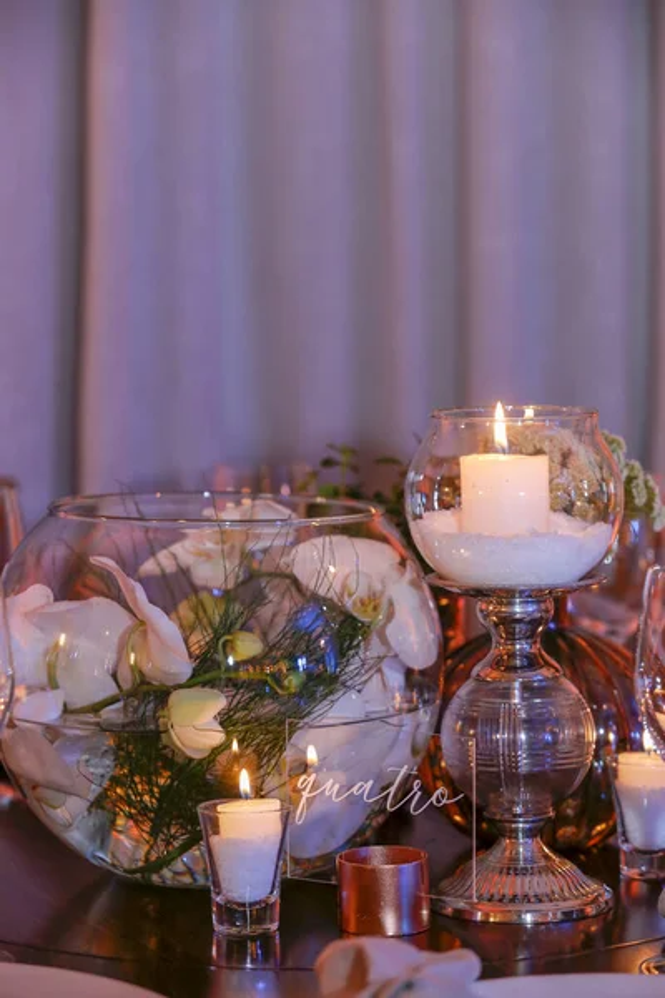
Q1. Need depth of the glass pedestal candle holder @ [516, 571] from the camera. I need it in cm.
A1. roughly 109.9 cm

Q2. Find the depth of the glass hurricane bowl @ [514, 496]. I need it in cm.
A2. roughly 110.5 cm

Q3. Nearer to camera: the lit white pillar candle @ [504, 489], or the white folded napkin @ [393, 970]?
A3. the white folded napkin

